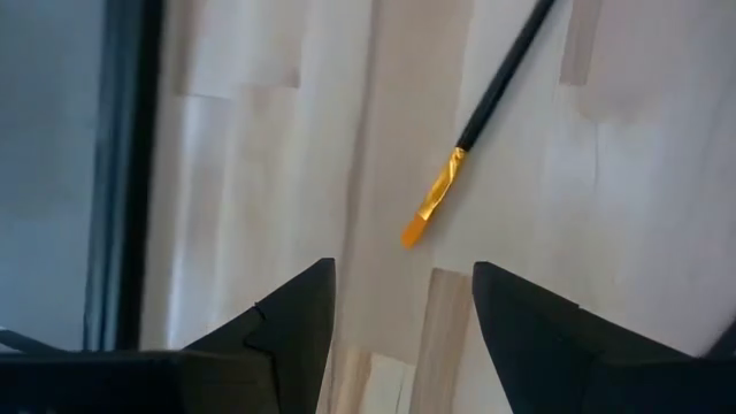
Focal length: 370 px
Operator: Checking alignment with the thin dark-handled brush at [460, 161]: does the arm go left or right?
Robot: Confirmed: right.
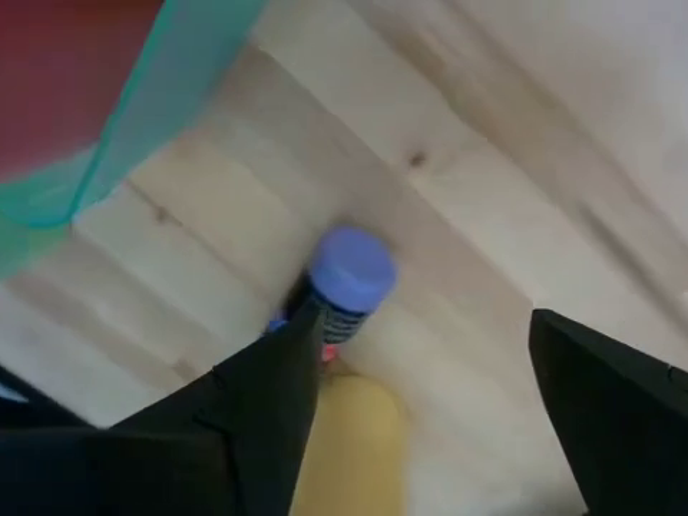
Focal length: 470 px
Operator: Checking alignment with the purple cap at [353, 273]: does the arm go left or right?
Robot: Confirmed: left.
